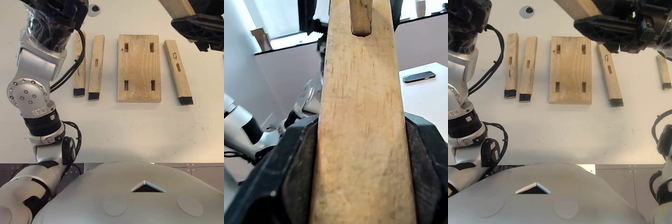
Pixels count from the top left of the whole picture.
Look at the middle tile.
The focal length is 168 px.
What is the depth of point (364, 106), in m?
0.085
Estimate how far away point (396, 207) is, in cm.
6.6
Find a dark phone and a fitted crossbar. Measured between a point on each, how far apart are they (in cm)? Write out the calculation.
Dark phone: pixel (420, 75), depth ≈ 89.1 cm
Fitted crossbar: pixel (361, 1), depth ≈ 9.1 cm
Difference across the image ≈ 35.0 cm
Depth difference = 89.1 - 9.1 = 80.0 cm
Straight-line distance = √(difference across the image² + depth difference²) = √(35.0² + 80.0²) = 87.3 cm
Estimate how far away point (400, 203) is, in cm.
6.7
